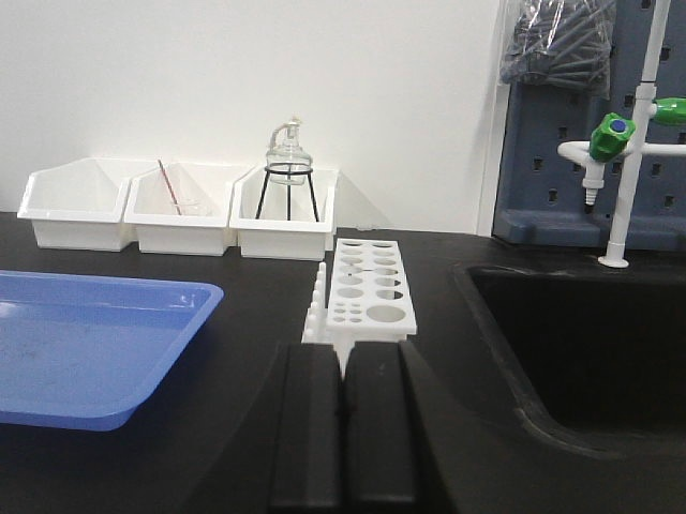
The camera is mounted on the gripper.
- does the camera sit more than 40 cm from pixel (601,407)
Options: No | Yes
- Yes
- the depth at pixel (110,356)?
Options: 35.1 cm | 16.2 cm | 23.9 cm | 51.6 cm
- 51.6 cm
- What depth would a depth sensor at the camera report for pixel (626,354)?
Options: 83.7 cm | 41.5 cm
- 83.7 cm
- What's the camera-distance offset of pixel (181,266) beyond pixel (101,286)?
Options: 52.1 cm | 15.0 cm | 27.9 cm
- 15.0 cm
